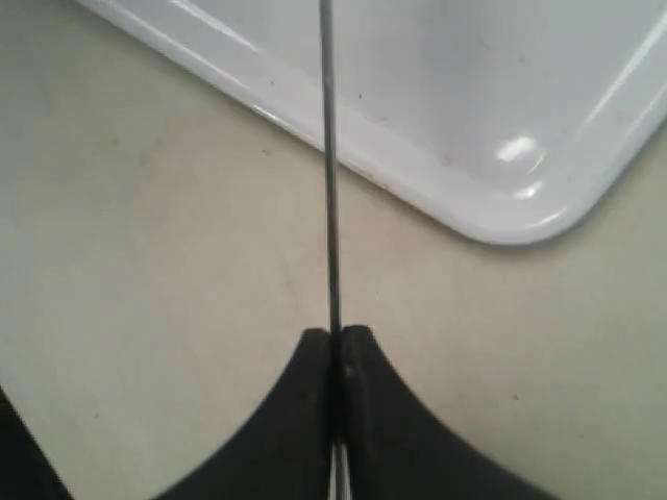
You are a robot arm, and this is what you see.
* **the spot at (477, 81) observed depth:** 7.0 inches.
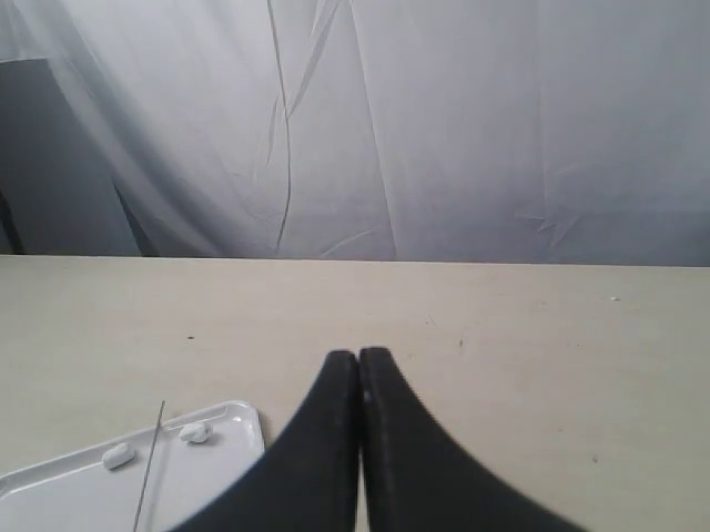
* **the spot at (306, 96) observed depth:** 35.1 inches.
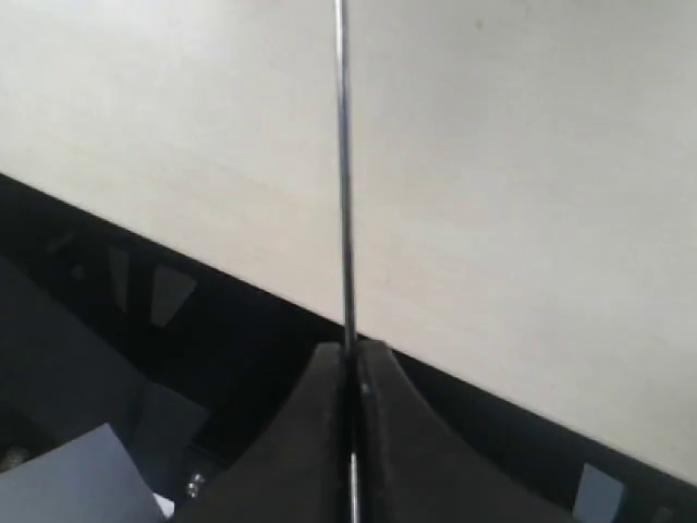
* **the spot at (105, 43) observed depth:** 8.4 inches.
